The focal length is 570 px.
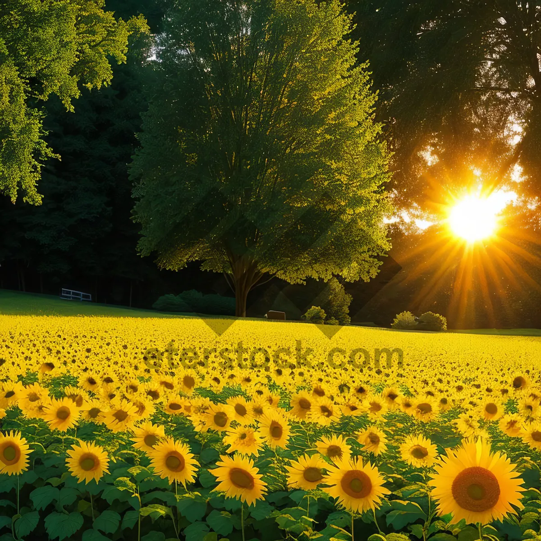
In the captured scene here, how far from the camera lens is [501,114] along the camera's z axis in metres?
16.4

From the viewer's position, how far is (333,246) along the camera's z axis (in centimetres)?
1947

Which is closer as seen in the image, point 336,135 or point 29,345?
point 29,345

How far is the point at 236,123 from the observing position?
19.5 metres

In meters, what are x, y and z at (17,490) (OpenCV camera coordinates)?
(-1.11, 0.96, 2.48)

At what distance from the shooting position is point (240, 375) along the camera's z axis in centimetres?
410

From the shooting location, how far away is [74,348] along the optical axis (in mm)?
6219

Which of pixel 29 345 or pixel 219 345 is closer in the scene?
pixel 29 345

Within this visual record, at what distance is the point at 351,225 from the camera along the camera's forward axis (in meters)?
19.4

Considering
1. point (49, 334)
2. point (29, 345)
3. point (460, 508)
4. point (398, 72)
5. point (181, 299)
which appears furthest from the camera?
point (181, 299)

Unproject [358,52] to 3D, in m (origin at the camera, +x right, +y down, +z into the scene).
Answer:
(2.93, -7.25, 18.84)

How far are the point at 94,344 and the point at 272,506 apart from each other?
538cm

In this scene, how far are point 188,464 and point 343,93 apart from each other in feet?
60.6

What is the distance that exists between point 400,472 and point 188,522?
1.04 m

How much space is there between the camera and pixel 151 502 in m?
2.68

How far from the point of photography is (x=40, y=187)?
98.7 ft

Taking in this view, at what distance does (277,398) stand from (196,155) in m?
17.4

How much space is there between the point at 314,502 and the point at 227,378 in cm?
179

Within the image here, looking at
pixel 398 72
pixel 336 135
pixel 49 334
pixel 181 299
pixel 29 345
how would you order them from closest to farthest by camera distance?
pixel 29 345
pixel 49 334
pixel 398 72
pixel 336 135
pixel 181 299

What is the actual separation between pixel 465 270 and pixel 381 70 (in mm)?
17563

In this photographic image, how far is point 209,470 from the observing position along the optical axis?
2.26 meters

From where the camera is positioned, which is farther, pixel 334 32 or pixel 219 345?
pixel 334 32

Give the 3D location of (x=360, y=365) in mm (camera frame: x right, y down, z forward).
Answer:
(1037, 1088, 6496)
